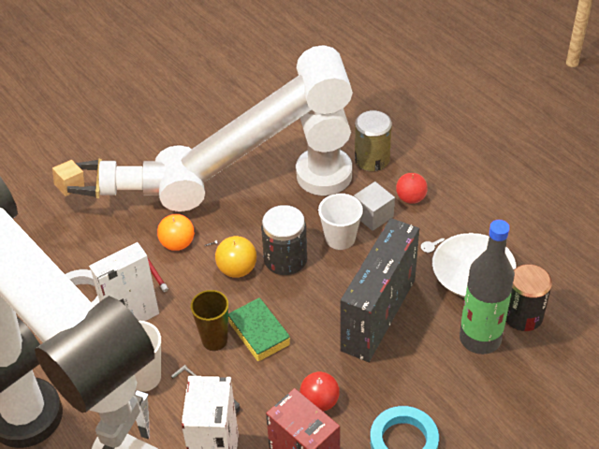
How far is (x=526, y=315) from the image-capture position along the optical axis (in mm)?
1856

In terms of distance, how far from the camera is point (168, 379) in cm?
184.8

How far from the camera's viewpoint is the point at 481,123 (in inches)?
89.22

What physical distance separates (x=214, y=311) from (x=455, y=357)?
439mm

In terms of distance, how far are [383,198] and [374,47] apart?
54.3cm

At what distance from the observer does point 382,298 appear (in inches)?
70.43

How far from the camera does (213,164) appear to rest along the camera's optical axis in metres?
2.008

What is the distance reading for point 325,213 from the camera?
2.028 metres

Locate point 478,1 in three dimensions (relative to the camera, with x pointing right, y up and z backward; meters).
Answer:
(0.439, 0.547, -2.555)

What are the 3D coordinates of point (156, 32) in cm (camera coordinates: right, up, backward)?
(-34.3, 46.3, -250.8)

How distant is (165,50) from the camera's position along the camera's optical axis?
2460mm

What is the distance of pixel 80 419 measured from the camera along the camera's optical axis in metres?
1.798

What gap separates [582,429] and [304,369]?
486 millimetres

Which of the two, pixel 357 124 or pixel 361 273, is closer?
pixel 361 273

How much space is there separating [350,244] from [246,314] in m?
0.267

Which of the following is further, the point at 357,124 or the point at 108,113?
the point at 108,113

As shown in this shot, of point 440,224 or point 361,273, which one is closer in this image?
point 361,273
